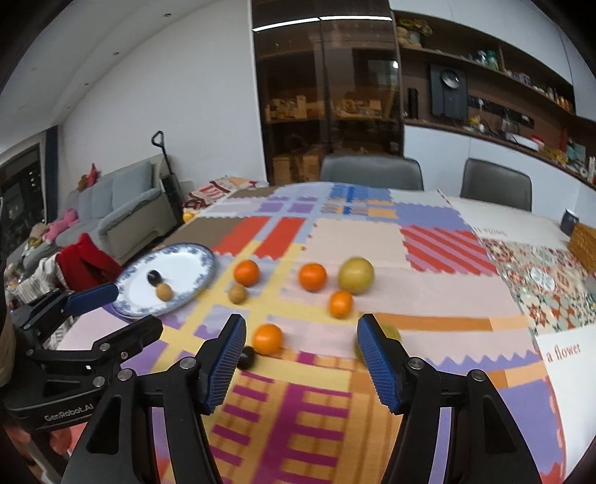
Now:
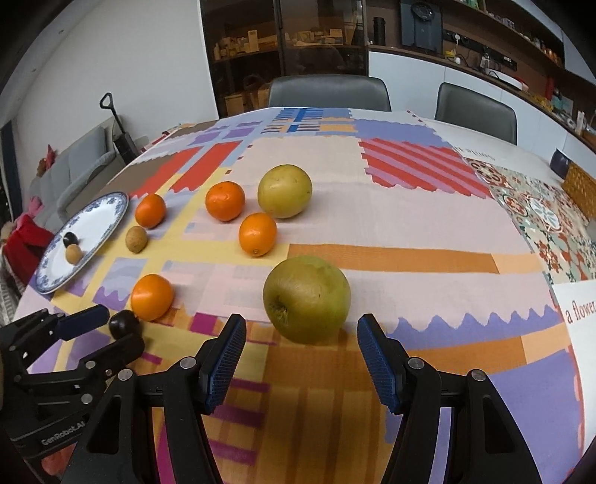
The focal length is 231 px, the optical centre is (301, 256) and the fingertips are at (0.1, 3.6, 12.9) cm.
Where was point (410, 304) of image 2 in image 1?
[432, 350]
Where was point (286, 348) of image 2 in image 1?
[363, 373]
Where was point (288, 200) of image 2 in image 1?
[360, 283]
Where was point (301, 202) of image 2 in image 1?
[367, 284]
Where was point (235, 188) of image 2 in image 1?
[321, 269]
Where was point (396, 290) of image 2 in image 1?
[425, 341]
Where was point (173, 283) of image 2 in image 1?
[282, 332]
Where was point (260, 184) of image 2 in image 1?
[341, 269]
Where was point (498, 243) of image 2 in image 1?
[496, 310]
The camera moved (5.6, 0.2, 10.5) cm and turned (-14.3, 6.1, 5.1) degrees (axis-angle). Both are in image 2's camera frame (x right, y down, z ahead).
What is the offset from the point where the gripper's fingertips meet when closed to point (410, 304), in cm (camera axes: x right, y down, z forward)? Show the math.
In image 1: (432, 350)
Lens distortion: too large to triangulate
Estimated depth ≈ 14.5 cm
Right of the camera ≈ 7.6 cm
Down from the camera ≈ 3.3 cm
Offset = (right, down, depth) − fingertips = (7.6, 3.3, 14.5) − (0.1, 3.6, 12.9) = (7.5, -0.3, 1.6) cm
If I closed now, would that point be between the fingertips? no
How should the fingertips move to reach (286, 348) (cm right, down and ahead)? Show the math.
In image 1: (363, 373)
Lens distortion: too large to triangulate
Estimated depth ≈ 13.3 cm
Right of the camera ≈ -0.9 cm
Down from the camera ≈ 5.6 cm
Offset = (right, down, depth) − fingertips = (-0.9, 5.6, 13.3) − (0.1, 3.6, 12.9) = (-1.0, 2.0, 0.4) cm
If I closed now, would that point be between the fingertips? no
